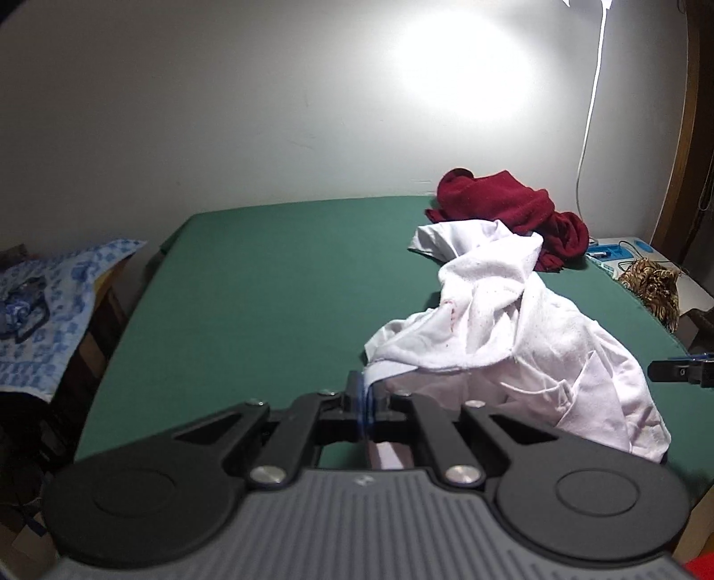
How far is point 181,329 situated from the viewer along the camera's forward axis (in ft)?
1.239

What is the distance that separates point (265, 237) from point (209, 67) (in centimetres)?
40.1

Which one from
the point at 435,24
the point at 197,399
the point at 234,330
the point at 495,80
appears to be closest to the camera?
the point at 197,399

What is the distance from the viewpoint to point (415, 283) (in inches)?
18.75

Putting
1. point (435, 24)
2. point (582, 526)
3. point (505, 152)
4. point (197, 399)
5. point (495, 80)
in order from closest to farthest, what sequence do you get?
point (582, 526) < point (197, 399) < point (435, 24) < point (495, 80) < point (505, 152)

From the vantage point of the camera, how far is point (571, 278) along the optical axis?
49.9 centimetres

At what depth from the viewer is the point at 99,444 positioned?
0.229 metres

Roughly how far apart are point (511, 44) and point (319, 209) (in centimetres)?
63.9

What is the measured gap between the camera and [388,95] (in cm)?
63.7

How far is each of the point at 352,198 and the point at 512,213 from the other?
380mm

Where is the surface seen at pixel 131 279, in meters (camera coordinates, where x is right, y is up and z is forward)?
(-0.640, 0.056, 0.745)

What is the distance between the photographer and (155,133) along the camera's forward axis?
0.562 m

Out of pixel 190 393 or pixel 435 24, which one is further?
pixel 435 24

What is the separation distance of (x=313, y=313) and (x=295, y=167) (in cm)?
43.2

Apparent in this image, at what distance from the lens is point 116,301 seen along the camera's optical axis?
2.139 feet

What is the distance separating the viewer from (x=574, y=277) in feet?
1.650

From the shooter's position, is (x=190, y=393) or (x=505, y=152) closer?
(x=190, y=393)

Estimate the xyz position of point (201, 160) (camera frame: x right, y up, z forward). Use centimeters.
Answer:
(-36.8, 31.0, 63.1)

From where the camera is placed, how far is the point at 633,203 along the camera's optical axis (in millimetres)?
959

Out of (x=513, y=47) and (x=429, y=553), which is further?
(x=513, y=47)

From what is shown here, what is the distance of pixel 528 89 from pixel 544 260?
1.674ft

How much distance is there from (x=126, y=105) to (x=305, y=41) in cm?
41.9

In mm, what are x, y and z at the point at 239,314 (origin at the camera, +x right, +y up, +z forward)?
(-163, -19, 408)
